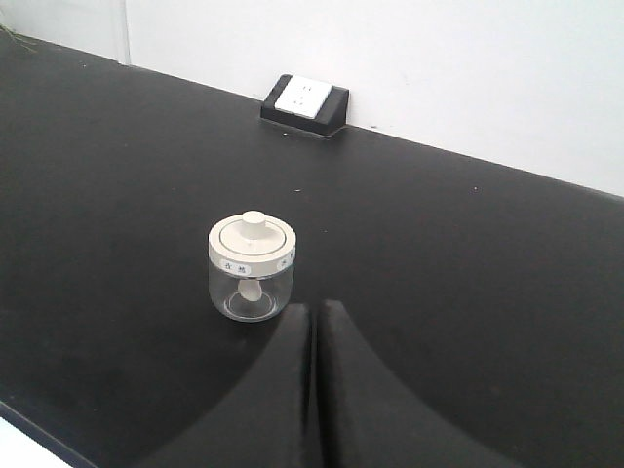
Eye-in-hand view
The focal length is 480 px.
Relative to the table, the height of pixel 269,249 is 8.2 cm.
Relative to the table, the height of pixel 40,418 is 0.0 cm.
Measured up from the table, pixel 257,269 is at 7.3 cm.
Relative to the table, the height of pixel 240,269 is 7.2 cm.
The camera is 32.8 cm above the table.
